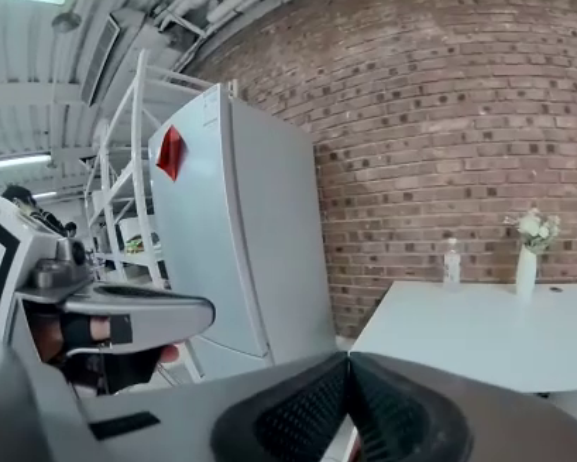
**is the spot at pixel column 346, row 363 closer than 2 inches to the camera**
No

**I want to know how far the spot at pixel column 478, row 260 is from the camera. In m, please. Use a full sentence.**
From where the picture was taken, the spot at pixel column 478, row 260 is about 0.651 meters away.

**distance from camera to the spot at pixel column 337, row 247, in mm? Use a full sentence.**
The estimated depth of the spot at pixel column 337, row 247 from the camera is 1065 millimeters.

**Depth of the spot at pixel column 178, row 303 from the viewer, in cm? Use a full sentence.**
Measured from the camera, the spot at pixel column 178, row 303 is 14.2 centimeters away.

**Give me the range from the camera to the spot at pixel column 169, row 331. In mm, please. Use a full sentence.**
The depth of the spot at pixel column 169, row 331 is 132 millimeters.

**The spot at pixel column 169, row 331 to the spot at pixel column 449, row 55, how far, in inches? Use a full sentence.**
The straight-line distance between the spot at pixel column 169, row 331 and the spot at pixel column 449, row 55 is 46.9 inches.

